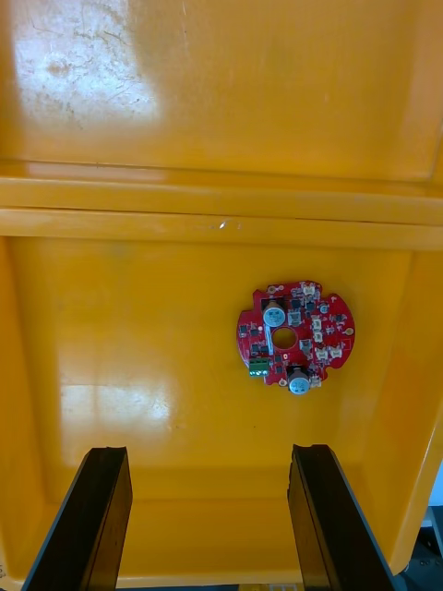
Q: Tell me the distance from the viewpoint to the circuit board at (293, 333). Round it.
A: 29 centimetres
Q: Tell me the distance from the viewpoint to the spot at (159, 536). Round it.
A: 32 centimetres
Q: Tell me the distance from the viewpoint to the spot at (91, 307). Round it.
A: 27 centimetres
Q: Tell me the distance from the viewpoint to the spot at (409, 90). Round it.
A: 24 centimetres
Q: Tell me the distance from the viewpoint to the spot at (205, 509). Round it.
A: 34 centimetres
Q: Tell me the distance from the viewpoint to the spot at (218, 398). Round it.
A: 31 centimetres
